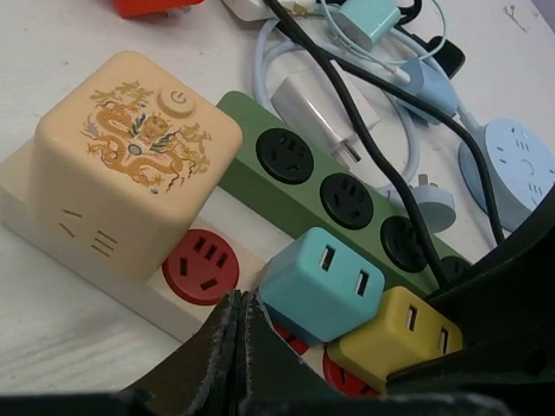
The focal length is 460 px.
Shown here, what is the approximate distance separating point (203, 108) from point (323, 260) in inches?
2.94

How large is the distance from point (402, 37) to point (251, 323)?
1.213 feet

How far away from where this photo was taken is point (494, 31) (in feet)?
1.844

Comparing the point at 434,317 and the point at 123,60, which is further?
the point at 434,317

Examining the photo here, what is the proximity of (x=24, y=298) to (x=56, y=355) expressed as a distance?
0.092 feet

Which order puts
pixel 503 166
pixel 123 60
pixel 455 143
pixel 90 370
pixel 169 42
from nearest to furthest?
1. pixel 123 60
2. pixel 90 370
3. pixel 169 42
4. pixel 503 166
5. pixel 455 143

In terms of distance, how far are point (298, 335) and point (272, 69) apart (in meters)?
0.206

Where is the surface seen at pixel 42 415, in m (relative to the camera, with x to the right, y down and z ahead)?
(-0.017, 0.015, 0.032)

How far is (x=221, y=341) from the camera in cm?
10.1

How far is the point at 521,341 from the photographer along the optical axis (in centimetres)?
14.9

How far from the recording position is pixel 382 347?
0.623ft

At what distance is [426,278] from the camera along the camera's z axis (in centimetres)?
27.5

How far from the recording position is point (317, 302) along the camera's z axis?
186 mm

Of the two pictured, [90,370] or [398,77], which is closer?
[90,370]

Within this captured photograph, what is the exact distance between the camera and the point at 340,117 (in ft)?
0.995

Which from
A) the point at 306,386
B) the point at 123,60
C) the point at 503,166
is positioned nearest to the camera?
the point at 306,386

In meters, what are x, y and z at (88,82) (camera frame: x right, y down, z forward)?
(-0.063, -0.042, 0.154)

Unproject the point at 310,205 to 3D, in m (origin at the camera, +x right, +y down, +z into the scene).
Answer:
(0.018, -0.002, 0.259)

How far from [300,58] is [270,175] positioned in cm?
14.2

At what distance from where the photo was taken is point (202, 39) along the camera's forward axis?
1.043 feet

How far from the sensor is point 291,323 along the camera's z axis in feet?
0.659

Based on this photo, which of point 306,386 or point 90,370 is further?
point 90,370

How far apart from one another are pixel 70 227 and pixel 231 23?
22.6cm
